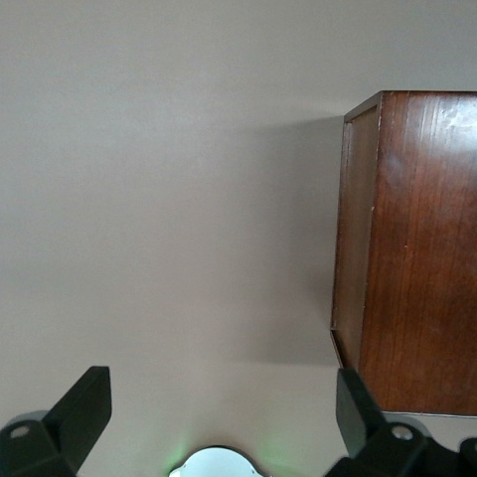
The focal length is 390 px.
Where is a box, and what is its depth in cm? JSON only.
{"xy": [452, 248], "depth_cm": 38.7}
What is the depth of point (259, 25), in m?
0.55
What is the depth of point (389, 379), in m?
0.42
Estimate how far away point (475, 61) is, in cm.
54.3
